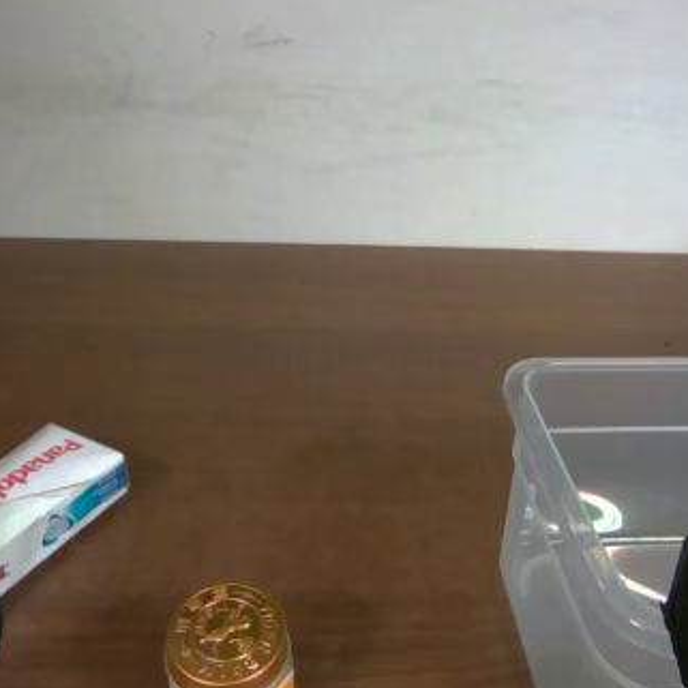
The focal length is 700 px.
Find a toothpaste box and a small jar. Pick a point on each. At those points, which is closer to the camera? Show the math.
Toothpaste box: at (50, 487), depth ≈ 31.1 cm
Small jar: at (232, 671), depth ≈ 21.4 cm
Compare the depths: 21.4 < 31.1
Closer to the camera: small jar
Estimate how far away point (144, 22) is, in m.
0.554
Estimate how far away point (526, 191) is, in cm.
63.0
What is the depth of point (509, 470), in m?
0.378
